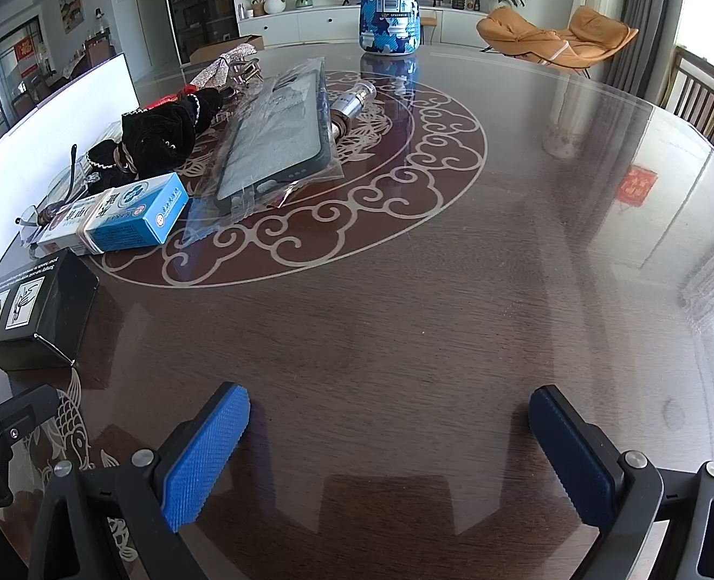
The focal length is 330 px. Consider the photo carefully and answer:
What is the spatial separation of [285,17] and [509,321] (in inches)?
120.26

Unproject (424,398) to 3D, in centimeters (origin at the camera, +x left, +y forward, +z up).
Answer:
(-2.3, 10.8, -3.7)

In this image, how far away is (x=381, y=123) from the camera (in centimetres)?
22.8

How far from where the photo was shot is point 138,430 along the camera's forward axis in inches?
4.10

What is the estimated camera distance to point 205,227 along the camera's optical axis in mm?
164

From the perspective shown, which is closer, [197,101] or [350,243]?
[350,243]

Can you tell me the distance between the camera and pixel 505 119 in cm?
23.5

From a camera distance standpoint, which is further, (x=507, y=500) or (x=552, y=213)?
(x=552, y=213)

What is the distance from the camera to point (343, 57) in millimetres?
369

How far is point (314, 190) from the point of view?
0.592ft

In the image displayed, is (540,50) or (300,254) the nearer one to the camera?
(300,254)

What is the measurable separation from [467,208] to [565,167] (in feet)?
0.337

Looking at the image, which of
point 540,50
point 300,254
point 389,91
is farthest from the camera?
point 540,50

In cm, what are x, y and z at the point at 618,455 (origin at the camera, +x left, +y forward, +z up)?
(-6.4, 5.6, -4.2)

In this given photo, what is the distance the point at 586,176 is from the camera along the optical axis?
0.185 m

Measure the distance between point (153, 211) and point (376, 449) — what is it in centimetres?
15.3

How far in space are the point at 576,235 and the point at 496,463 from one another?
0.423ft

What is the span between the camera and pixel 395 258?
14.6cm

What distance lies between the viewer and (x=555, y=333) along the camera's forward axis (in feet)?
0.386

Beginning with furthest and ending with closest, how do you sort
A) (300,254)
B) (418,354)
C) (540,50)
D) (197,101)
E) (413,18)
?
(540,50) → (413,18) → (197,101) → (300,254) → (418,354)

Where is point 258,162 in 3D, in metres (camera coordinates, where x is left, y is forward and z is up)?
(0.056, 0.170, 0.070)

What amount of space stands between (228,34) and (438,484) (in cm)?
347.1

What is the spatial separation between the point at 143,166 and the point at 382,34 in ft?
1.082
